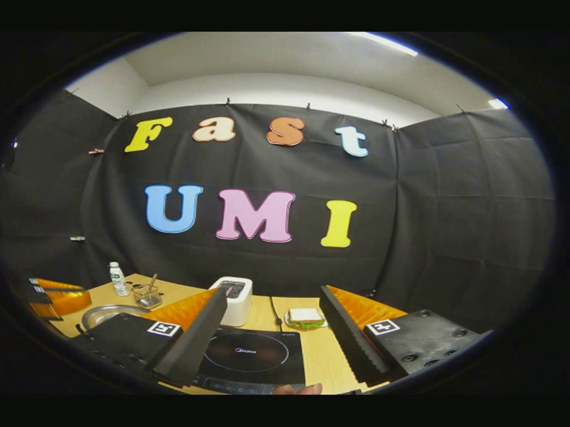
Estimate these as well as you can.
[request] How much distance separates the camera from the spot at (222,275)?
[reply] 857 millimeters
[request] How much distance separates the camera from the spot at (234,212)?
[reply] 866 millimeters
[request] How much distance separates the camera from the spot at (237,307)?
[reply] 430 millimeters
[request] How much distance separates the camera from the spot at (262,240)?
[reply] 867 millimeters
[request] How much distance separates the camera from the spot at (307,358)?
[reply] 306 millimeters
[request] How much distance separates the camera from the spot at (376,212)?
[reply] 906 millimeters
